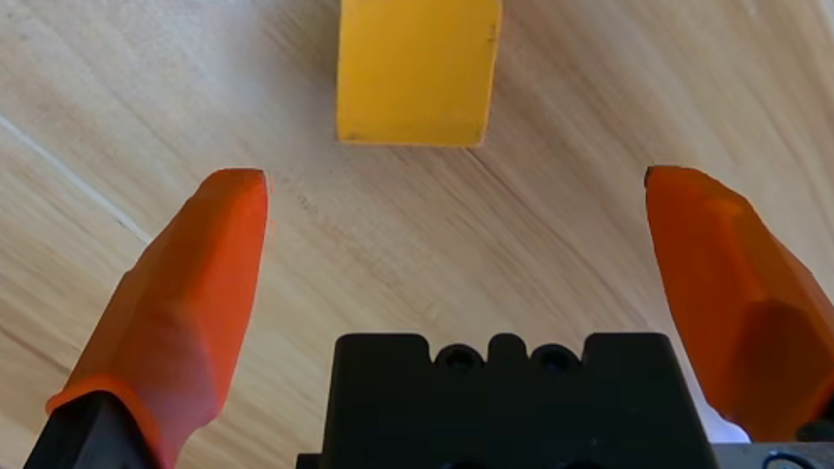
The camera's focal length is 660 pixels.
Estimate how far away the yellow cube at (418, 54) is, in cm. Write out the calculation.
Physical size ≈ 3.8 cm
Endpoints: (339, 50), (495, 58)
Size in the image = √((495 - 339)² + (58 - 50)²) = 156 px
Distance from the camera = focal length · physical size / size in the image = 660 · 3.8 / 156 = 16.1 cm
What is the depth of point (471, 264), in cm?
23.5
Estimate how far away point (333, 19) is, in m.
0.19
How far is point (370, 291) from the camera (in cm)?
23.3
